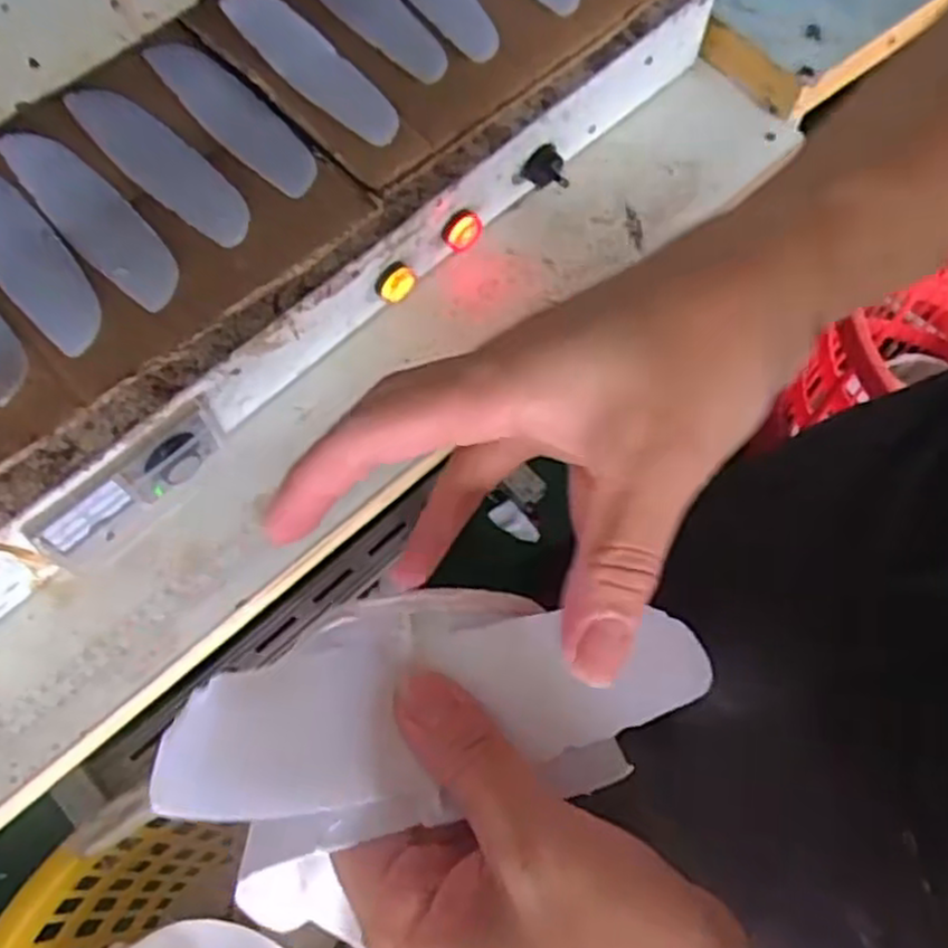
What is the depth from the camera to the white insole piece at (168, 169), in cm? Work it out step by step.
Edge pixels: (73, 92), (244, 240)
Actual size across the view ≈ 14.7 cm
Apparent size = √((244 - 73)² + (240 - 92)²) = 226 px
Focal length ≈ 830 px
Distance from the camera = focal length × actual size / apparent size = 830 × 14.7 / 226 = 54.0 cm
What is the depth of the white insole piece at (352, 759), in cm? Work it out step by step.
Edge pixels: (150, 773), (705, 650)
Actual size across the view ≈ 15.5 cm
Apparent size = √((705 - 150)² + (773 - 650)²) = 568 px
Distance from the camera = focal length × actual size / apparent size = 830 × 15.5 / 568 = 22.6 cm
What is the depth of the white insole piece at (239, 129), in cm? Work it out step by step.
Edge pixels: (157, 44), (310, 187)
Actual size across the view ≈ 14.2 cm
Apparent size = √((310 - 157)² + (187 - 44)²) = 209 px
Distance from the camera = focal length × actual size / apparent size = 830 × 14.2 / 209 = 56.4 cm
